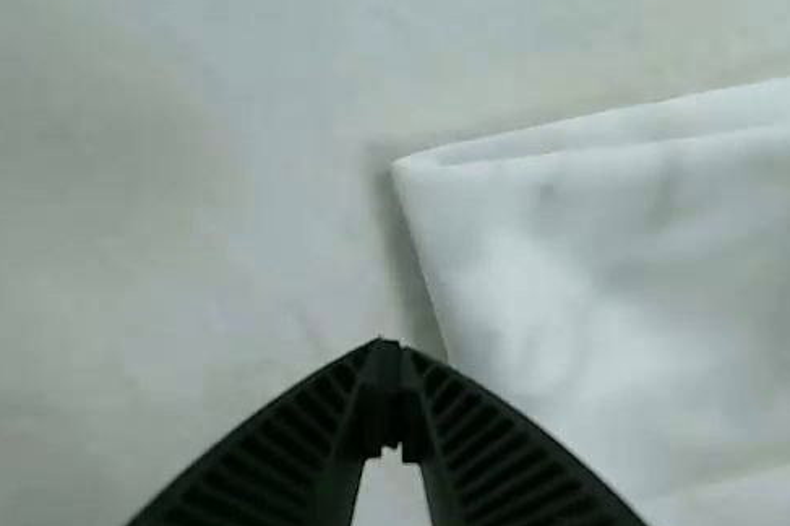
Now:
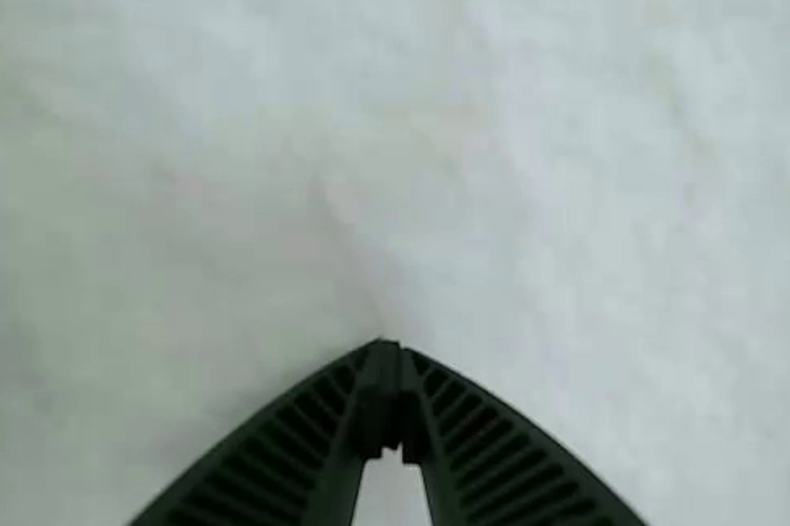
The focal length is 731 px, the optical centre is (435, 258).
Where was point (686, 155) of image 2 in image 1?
hidden
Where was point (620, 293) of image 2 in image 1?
hidden
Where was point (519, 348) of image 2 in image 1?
out of view
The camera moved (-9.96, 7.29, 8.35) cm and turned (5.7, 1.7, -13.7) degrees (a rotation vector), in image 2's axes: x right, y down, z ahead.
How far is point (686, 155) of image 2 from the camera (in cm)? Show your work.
In image 1: hidden, so can't triangulate
Depth by eye: about 13.1 cm
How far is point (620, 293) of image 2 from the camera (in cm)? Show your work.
In image 1: hidden, so can't triangulate
Depth by eye: about 13.4 cm
